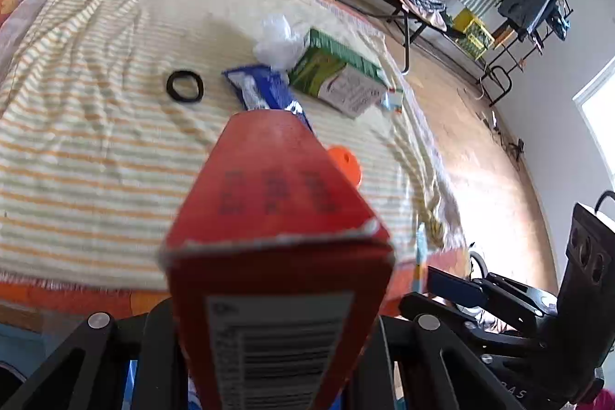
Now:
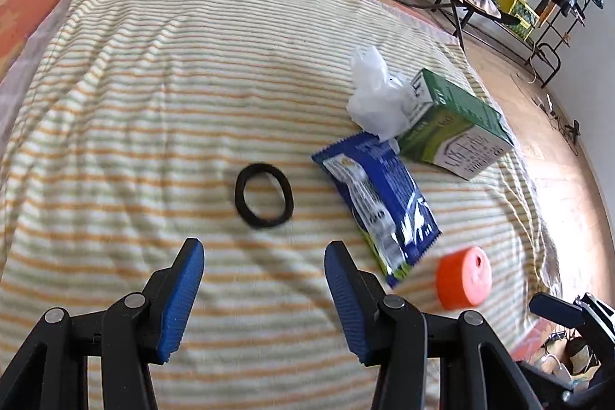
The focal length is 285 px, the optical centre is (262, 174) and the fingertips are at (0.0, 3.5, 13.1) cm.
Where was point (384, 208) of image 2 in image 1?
[265, 104]
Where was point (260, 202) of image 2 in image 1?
[183, 90]
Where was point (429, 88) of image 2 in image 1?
[311, 37]
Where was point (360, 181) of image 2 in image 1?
[250, 86]
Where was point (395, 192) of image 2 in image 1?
[276, 98]
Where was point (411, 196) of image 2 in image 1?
[290, 104]
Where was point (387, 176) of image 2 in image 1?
[271, 87]
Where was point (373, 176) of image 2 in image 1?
[260, 85]
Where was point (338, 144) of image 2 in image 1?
[241, 68]
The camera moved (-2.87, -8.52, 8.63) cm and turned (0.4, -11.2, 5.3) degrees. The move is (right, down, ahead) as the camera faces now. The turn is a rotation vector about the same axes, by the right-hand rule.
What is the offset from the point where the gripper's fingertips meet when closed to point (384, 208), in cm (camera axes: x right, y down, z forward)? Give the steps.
In image 1: (265, 104)
Lens distortion: small
Corrected for the turn = (265, 104) rotated by (-0.4, 11.2, -5.3) degrees = (315, 102)
Shift in y = 102 - 208 = -106 px
Pixels from centre = 102 - 174 = -72 px
Depth = (focal length * move down - pixels from centre * move ahead) / shift = (285 * (-8.52) - (-72) * 8.63) / (-106) = (-2428.2 - (-621.36)) / (-106) = -1806.84 / (-106) = 17.0 cm
Right of the camera ≈ 7.9 cm
Down from the camera ≈ 2.2 cm
From the fingertips = (right, down, depth) - fingertips = (7.9, 2.2, 17.0) - (0.0, 3.5, 13.1) = (7.9, -1.3, 3.9) cm
Between the fingers? no
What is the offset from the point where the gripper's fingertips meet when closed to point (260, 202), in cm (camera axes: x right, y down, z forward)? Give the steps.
In image 1: (183, 90)
Lens distortion: small
Corrected for the turn = (183, 90) rotated by (-0.4, 11.2, -5.3) degrees = (234, 100)
Shift in y = 100 - 202 = -102 px
Pixels from centre = 100 - 174 = -74 px
Depth = (focal length * move down - pixels from centre * move ahead) / shift = (285 * (-8.52) - (-74) * 8.63) / (-102) = (-2428.2 - (-638.62)) / (-102) = -1789.58 / (-102) = 17.5 cm
Right of the camera = (x - centre x) * depth / focal length = (260 - 262) * 17.5 / 285 = -0.1 cm
Down from the camera = (y - centre y) * depth / focal length = (202 - 174) * 17.5 / 285 = 1.7 cm
From the fingertips = (right, down, depth) - fingertips = (-0.1, 1.7, 17.5) - (0.0, 3.5, 13.1) = (-0.1, -1.8, 4.4) cm
Between the fingers? no
